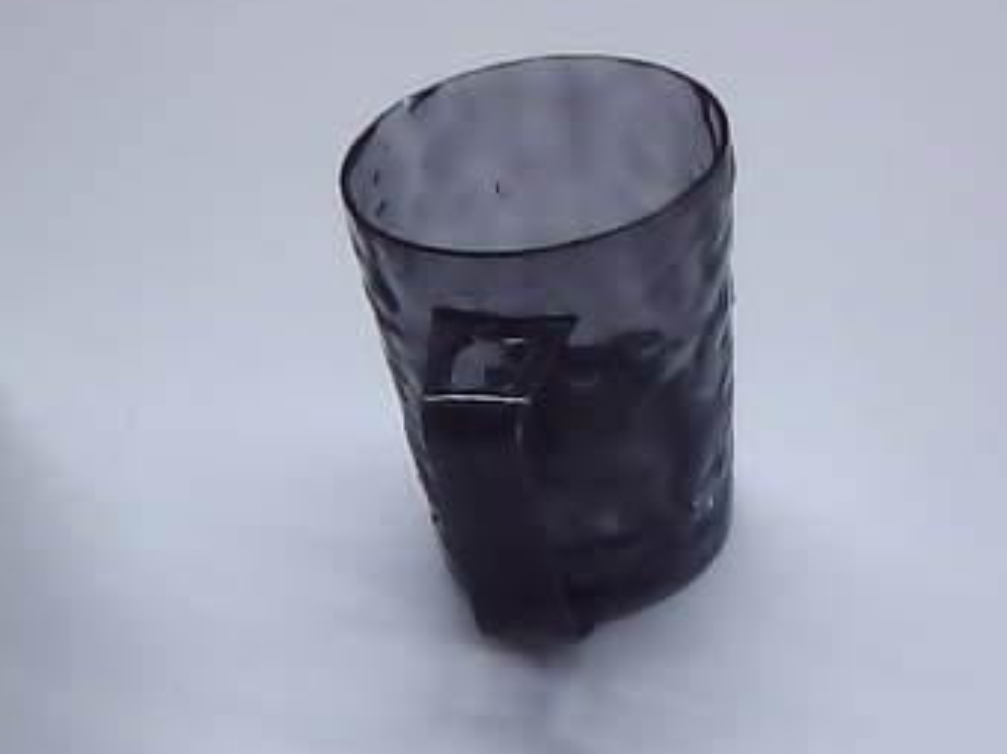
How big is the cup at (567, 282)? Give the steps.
Physical span ≈ 12.0 cm
Edge pixels: (509, 64), (652, 601)
Apparent span = √((652 - 509)² + (601 - 64)²) = 556 px
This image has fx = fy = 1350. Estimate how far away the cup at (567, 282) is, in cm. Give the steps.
Distance from the camera = focal length · physical span / apparent span = 1350 · 12.0 / 556 = 29.1 cm
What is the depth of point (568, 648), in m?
0.299
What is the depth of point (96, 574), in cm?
33.9
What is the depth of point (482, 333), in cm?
24.8
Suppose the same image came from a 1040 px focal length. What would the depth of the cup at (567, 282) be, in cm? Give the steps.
Distance from the camera = focal length · physical span / apparent span = 1040 · 12.0 / 556 = 22.4 cm
